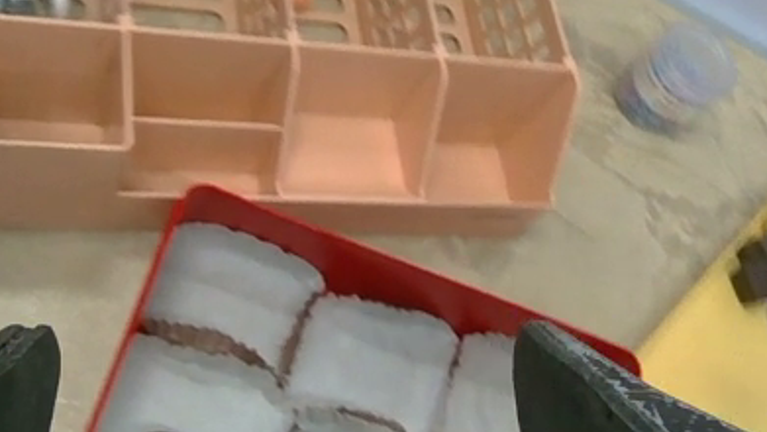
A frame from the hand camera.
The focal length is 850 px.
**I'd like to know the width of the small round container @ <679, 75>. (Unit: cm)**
5.1 centimetres

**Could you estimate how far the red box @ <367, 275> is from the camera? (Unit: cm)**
42.2 centimetres

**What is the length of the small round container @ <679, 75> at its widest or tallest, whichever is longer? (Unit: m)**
0.076 metres

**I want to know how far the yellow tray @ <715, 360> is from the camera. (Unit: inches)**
20.3 inches

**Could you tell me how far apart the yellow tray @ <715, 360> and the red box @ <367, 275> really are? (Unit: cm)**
24.5 centimetres

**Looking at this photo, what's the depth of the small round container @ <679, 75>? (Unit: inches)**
21.8 inches

